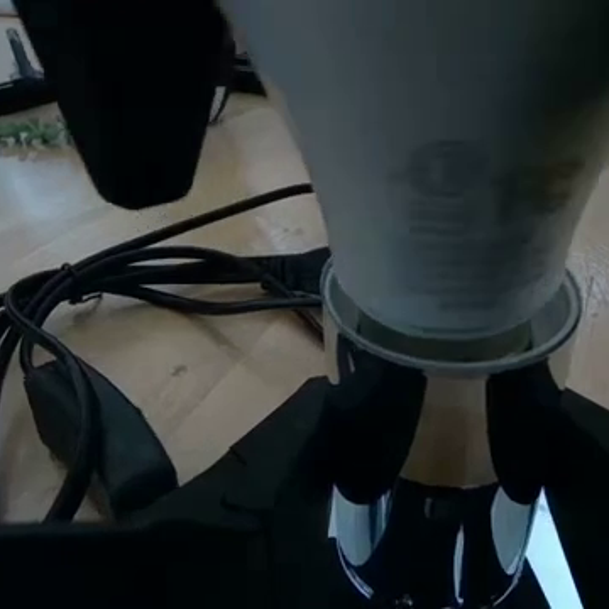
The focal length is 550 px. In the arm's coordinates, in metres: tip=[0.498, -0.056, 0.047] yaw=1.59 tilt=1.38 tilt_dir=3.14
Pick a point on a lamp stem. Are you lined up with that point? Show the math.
Lamp stem: pixel (442, 508)
Going straight down, the gripper lands at: (412, 553)
Offset right in the picture ≈ 0.000 m
Offset up in the picture ≈ -0.023 m (as if seen from straight overhead; perspective puts the point's pixel above the landing spot)
Picture right, in the arm's axes = (cos(yaw), sin(yaw)) = (cos(1.59), sin(1.59)) = (-0.019, 1.000)
Picture up, in the arm's axes = (-sin(yaw), cos(yaw)) = (-1.000, -0.019)
Move = offset right · picture right + offset up · picture up = 0.000 · (-0.019, 1.000) + (-0.023) · (-1.000, -0.019) = (0.023, 0.000) m
Target = tip + move = (0.498, -0.056) + (0.023, 0.000) = (0.521, -0.056) m
Length of the move = √(0.023² + 0.000²) = 0.023 m
Lined up (within 0.02 m)? 0.023 ≥ 0.02, so no
